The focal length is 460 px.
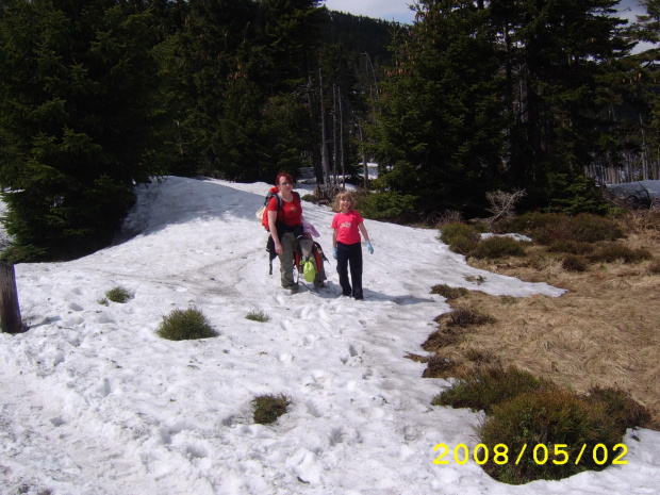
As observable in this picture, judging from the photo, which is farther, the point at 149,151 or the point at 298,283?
the point at 149,151

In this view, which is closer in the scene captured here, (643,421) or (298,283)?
(643,421)

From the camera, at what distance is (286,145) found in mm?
28969

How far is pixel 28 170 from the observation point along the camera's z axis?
1101 cm

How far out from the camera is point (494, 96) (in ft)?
61.7

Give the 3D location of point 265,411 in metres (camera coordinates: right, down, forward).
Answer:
(-0.61, 1.55, 4.33)

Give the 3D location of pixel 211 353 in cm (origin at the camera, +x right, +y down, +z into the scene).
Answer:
(-144, 129, 557)

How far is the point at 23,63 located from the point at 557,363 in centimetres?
1279

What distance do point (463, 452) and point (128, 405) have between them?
3020mm

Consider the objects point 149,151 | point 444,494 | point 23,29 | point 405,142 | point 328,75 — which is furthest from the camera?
point 328,75

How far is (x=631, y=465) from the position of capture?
363 cm

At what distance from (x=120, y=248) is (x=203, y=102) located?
73.1 feet

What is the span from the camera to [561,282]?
10133 millimetres

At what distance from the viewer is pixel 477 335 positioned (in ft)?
22.2

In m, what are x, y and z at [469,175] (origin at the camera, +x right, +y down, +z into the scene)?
(5.56, -2.88, 18.25)

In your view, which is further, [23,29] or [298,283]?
[23,29]

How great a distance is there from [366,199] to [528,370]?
15.0m

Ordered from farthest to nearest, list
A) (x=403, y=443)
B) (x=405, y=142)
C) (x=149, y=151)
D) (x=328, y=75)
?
(x=328, y=75) → (x=405, y=142) → (x=149, y=151) → (x=403, y=443)

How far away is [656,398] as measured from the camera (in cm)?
485

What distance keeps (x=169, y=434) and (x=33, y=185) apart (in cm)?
968

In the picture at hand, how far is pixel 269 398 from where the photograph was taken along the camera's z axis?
178 inches

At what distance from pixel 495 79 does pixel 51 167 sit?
16.6m

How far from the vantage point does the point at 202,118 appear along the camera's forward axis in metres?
30.0
